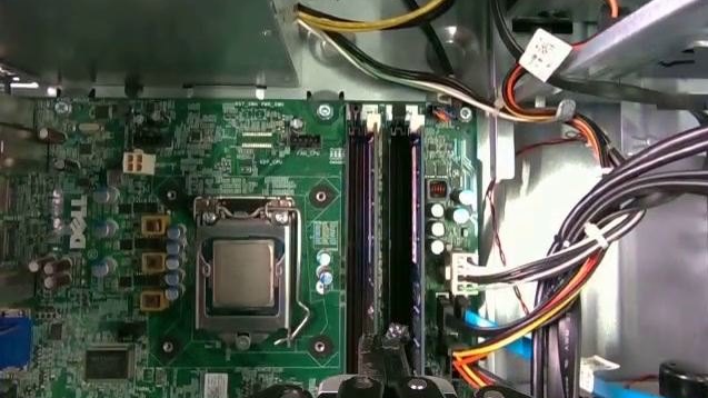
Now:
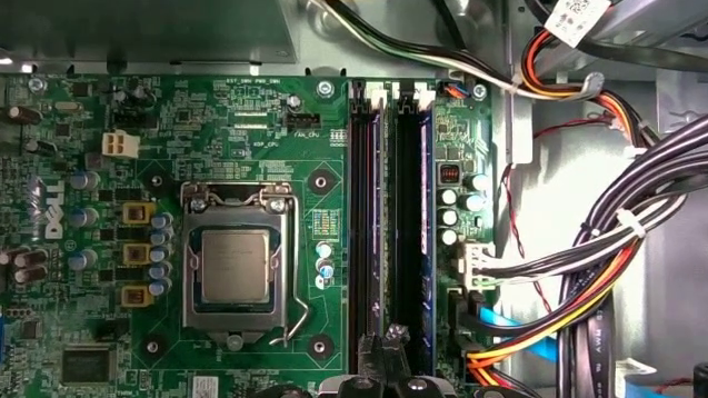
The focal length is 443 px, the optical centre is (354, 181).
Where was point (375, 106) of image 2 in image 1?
[370, 128]
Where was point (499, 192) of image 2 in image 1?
[484, 205]
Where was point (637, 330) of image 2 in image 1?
[611, 331]
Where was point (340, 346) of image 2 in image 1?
[338, 346]
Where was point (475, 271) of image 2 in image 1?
[460, 278]
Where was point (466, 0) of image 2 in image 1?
[454, 28]
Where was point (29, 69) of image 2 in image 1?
[54, 93]
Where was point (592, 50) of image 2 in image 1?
[561, 84]
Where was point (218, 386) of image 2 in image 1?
[227, 382]
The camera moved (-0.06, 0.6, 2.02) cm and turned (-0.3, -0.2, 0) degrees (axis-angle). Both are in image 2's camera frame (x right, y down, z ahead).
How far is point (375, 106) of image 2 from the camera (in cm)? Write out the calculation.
In image 1: (370, 128)
Lens distortion: small
With the camera's turn undone = (370, 128) rotated by (0.3, 0.2, 0) degrees = (372, 126)
Shift in y = 126 − 106 = 20 px
Pixels from centre = 126 − 181 = -55 px
Depth = (focal length × move down − pixels from centre × move ahead) / shift = (443 × 0.6 − (-55) × 2.02) / 20 = (265.8 − (-111.1)) / 20 = 376.9 / 20 = 18.8 cm
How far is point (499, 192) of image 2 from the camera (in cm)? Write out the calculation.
In image 1: (484, 205)
Lens distortion: small
With the camera's turn undone = (484, 205) rotated by (0.3, 0.2, 0) degrees = (486, 203)
Shift in x = 486 − 499 = -13 px
Pixels from centre = 486 − 354 = 132 px
Depth = (focal length × move right − pixels from centre × move ahead) / shift = (443 × (-0.06) − 132 × 2.02) / (-13) = (-26.58 − 266.64) / (-13) = -293.22 / (-13) = 22.6 cm
